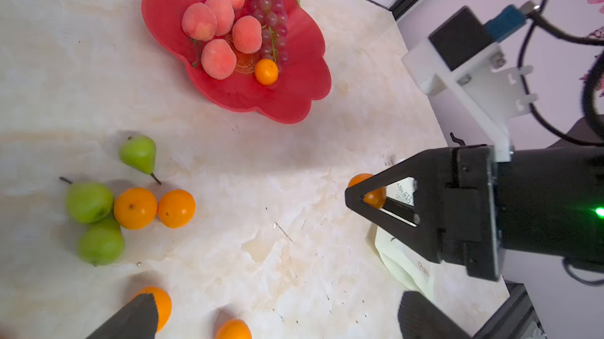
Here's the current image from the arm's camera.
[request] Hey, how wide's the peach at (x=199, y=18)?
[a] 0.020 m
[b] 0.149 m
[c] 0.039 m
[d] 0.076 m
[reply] [c] 0.039 m
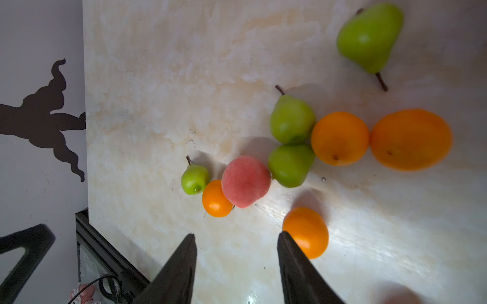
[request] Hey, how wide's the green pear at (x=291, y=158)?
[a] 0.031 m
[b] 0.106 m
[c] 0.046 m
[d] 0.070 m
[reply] [a] 0.031 m
